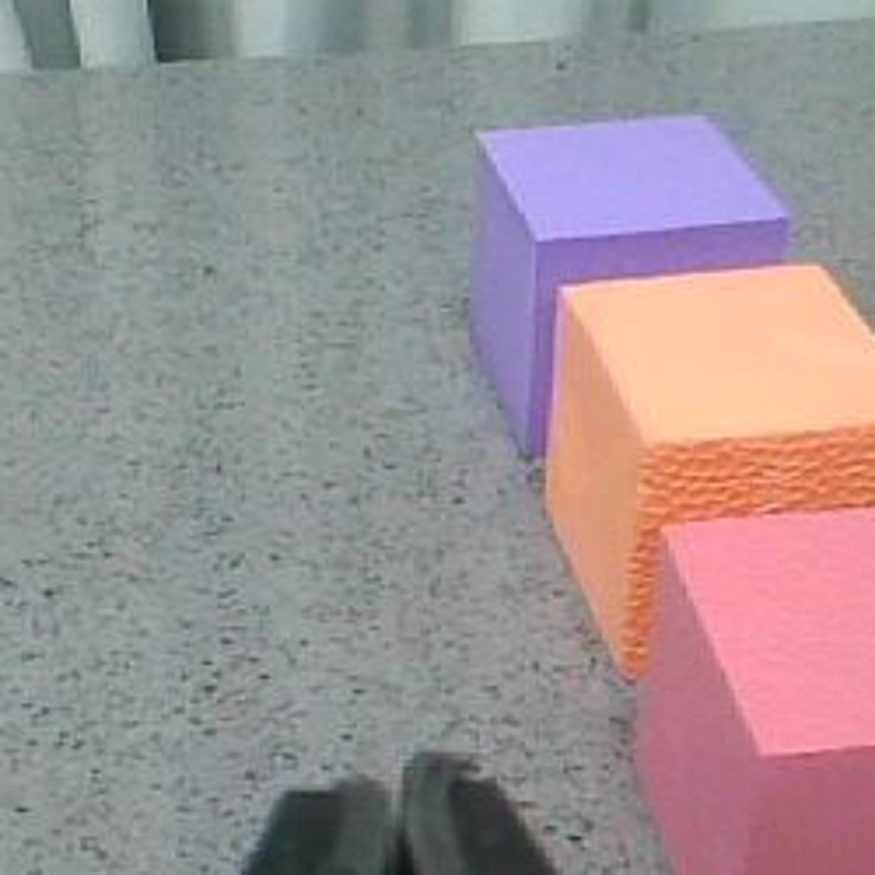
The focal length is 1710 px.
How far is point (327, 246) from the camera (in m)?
0.51
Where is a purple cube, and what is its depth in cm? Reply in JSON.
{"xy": [652, 194], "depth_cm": 40.7}
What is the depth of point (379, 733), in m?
0.34
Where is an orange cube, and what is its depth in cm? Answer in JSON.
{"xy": [722, 393], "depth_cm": 33.5}
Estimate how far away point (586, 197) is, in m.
0.41
